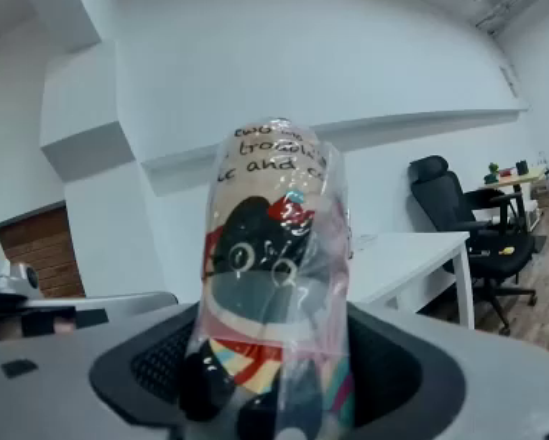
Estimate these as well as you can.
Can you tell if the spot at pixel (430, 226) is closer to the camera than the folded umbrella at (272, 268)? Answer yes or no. no
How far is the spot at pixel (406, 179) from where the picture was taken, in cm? around 144.6 cm
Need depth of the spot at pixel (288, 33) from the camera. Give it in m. around 1.118 m
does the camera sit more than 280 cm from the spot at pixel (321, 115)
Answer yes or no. no
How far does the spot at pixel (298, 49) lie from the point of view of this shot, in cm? around 112.8 cm
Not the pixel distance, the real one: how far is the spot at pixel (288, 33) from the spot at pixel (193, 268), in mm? around 1559 mm
